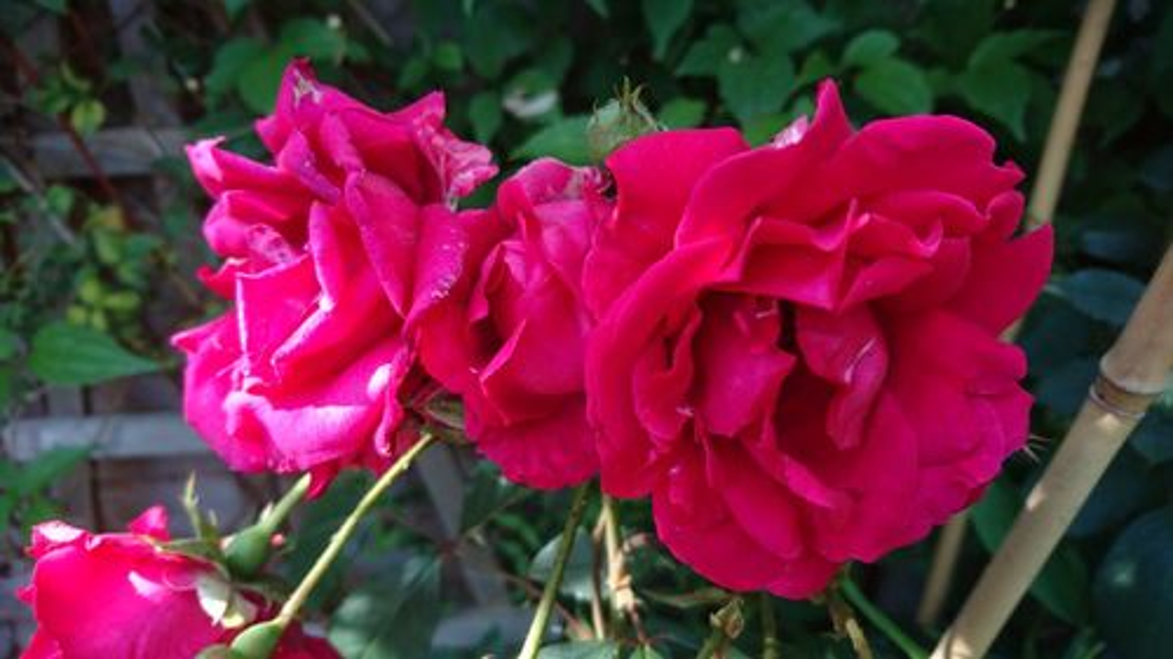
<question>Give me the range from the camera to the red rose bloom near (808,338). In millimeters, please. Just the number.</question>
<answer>293</answer>
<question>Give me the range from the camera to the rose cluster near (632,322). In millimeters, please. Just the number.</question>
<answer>286</answer>
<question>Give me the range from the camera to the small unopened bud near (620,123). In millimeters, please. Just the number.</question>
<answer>320</answer>
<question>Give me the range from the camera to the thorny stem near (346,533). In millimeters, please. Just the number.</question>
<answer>349</answer>
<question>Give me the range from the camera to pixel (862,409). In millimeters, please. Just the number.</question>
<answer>293</answer>
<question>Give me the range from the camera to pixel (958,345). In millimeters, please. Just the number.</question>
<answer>298</answer>
